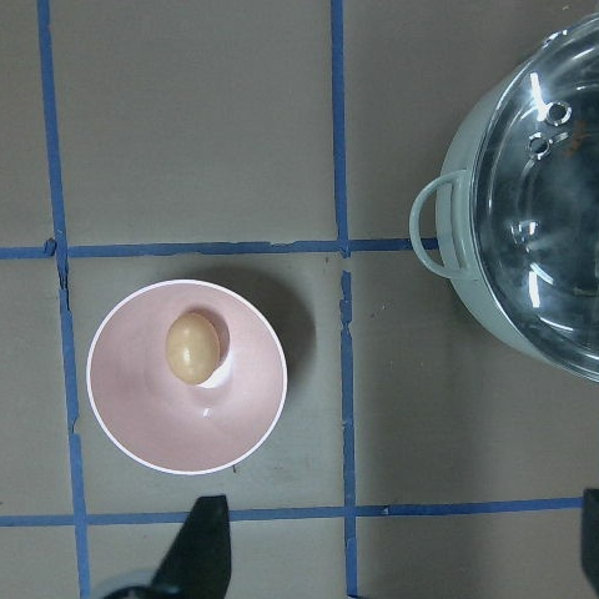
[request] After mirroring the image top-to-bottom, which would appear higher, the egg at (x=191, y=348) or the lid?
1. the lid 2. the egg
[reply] 2
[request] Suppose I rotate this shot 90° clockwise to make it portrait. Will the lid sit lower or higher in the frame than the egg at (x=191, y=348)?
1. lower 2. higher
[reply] 1
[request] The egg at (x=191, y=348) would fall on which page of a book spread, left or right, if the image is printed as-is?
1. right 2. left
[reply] 2
